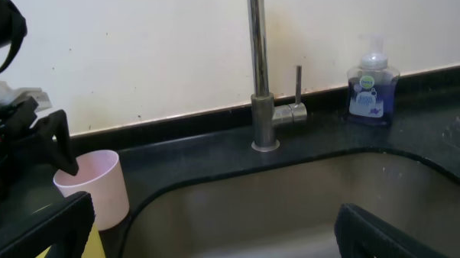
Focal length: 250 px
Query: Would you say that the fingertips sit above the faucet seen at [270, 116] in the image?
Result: no
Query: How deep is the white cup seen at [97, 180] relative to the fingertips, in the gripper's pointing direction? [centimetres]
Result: roughly 15.5 cm
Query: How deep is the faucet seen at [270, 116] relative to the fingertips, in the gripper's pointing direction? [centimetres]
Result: roughly 31.3 cm
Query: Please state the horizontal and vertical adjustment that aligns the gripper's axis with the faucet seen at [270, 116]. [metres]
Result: 0.090 m right and 0.116 m down
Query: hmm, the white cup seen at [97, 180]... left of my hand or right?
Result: left
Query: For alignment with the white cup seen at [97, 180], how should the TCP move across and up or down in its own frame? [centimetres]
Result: 14.1 cm left and 12.3 cm down
